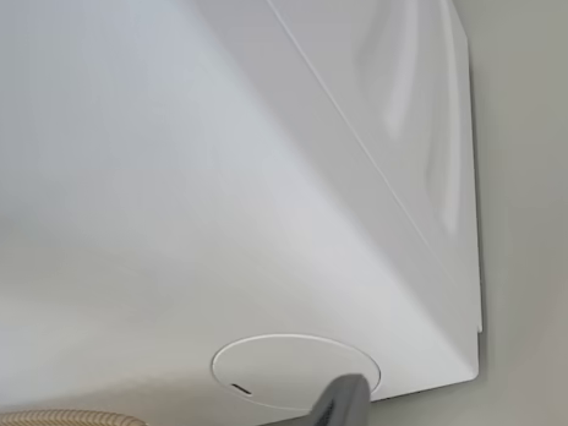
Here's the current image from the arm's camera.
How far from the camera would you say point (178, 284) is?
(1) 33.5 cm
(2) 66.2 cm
(1) 33.5 cm
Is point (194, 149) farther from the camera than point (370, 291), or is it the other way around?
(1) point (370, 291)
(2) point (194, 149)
(1) point (370, 291)
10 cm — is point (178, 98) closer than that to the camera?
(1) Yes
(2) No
(2) No
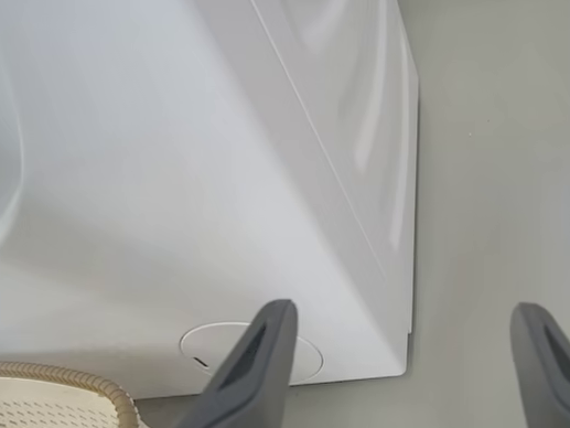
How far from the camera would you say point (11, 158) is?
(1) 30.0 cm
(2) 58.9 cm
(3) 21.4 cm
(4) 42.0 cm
(1) 30.0 cm
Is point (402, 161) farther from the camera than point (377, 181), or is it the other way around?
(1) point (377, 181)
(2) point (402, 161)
(2) point (402, 161)
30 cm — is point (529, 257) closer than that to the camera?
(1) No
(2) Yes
(1) No
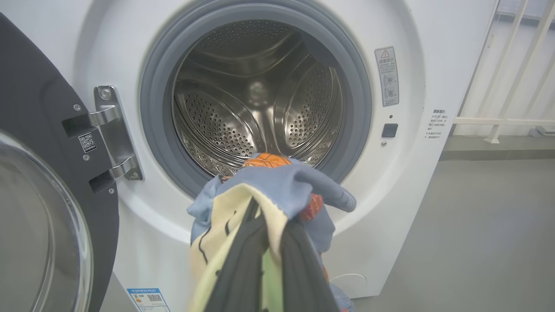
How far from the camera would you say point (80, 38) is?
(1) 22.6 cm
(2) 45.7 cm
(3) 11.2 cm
(1) 22.6 cm
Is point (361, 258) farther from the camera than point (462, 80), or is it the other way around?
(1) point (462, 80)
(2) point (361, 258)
(2) point (361, 258)
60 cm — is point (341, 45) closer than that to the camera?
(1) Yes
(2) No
(1) Yes
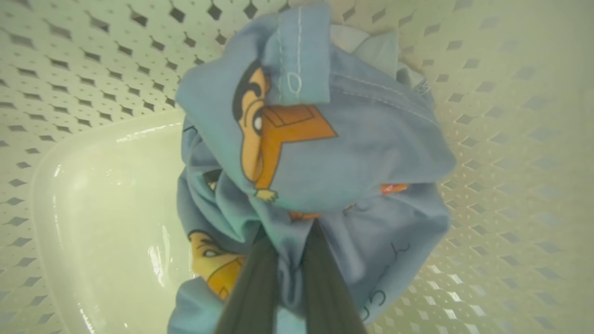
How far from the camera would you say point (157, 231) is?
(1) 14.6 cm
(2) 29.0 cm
(1) 14.6 cm
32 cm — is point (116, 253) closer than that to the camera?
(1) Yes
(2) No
(1) Yes
